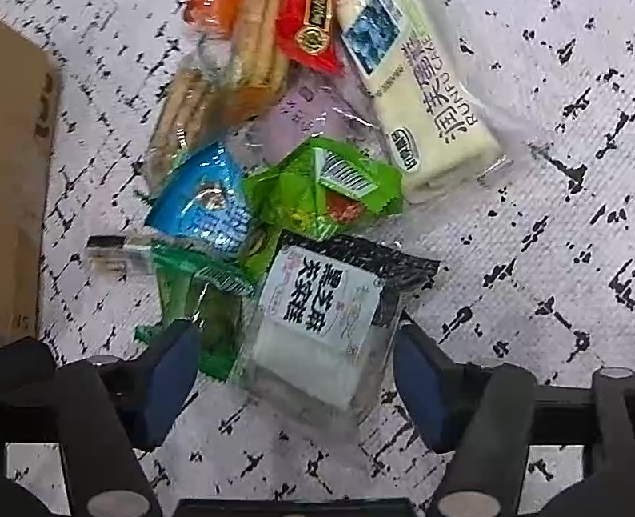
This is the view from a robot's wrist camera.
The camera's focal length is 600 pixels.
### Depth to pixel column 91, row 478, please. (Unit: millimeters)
It's about 63 mm away.

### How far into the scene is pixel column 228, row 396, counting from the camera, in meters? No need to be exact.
Roughly 0.25 m from the viewpoint.

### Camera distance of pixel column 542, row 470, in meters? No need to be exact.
Looks like 0.18 m.

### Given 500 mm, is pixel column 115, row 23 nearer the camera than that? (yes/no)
Yes

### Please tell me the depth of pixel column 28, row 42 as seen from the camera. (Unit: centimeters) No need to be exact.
The camera is 33 cm from pixel column 28, row 42.

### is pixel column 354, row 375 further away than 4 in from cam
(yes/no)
Yes

